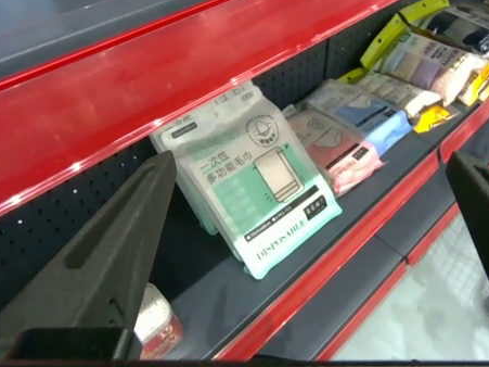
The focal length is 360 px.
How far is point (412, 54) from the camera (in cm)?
78.3
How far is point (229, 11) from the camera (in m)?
0.17
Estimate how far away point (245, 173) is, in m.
0.52
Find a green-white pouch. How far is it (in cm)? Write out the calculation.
Pixel: (259, 184)
Opposite edges: (207, 206), (298, 140)
Apparent span = √((298 - 207)² + (206 - 140)²) = 112 px
True span ≈ 17.8 cm
Distance = focal length · true span / apparent span = 360 · 17.8 / 112 = 57.2 cm
